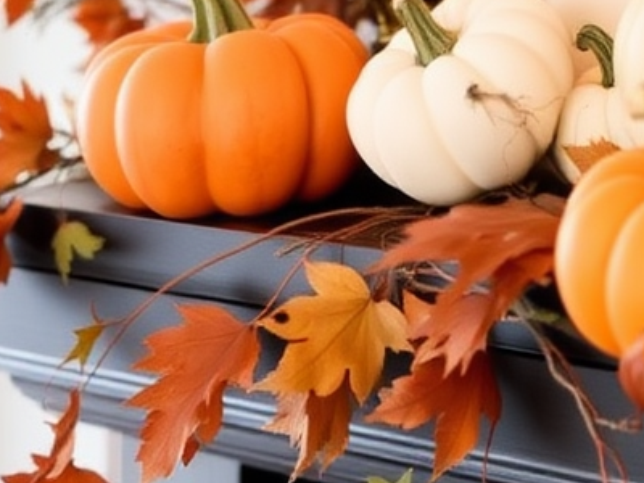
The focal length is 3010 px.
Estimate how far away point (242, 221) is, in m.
1.063
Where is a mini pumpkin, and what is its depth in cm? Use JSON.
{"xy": [219, 105], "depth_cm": 104.5}
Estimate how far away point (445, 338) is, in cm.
94.4
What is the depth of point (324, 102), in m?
1.061
